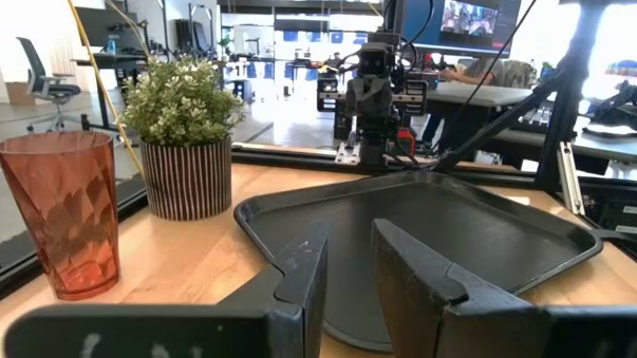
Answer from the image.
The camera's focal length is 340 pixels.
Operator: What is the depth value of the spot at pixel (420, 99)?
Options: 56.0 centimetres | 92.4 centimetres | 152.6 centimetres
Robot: 56.0 centimetres
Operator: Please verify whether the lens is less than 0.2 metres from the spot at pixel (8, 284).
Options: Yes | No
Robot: No
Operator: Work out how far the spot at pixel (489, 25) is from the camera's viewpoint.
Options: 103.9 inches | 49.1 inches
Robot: 49.1 inches
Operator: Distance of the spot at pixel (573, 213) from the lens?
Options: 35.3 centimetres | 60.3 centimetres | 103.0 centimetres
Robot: 60.3 centimetres
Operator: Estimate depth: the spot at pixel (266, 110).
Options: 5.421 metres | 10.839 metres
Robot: 5.421 metres
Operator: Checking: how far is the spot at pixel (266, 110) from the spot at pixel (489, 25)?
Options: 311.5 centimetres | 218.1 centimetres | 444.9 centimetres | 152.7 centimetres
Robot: 444.9 centimetres
